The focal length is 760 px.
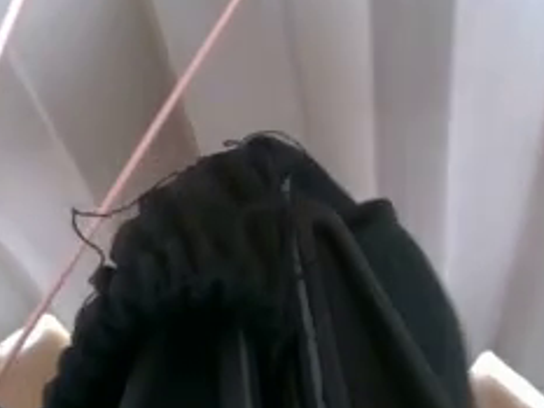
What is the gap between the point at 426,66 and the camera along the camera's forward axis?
0.654m

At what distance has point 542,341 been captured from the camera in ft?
3.402

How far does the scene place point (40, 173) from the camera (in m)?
0.865

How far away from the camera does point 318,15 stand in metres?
0.640

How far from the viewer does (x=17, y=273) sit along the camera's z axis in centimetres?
109.5

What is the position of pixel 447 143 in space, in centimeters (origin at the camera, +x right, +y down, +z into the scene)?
(16.4, -5.6, 73.5)

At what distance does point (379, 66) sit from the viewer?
66.3 cm

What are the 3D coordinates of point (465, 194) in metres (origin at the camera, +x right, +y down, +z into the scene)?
(0.200, -0.008, 0.811)

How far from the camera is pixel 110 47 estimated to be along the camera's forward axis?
68.2 cm

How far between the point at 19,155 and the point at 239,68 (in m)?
0.299

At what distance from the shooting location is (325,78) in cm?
71.0

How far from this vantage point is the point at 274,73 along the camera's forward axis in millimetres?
690

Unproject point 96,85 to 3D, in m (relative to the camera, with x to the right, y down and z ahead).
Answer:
(-0.168, -0.114, 0.721)
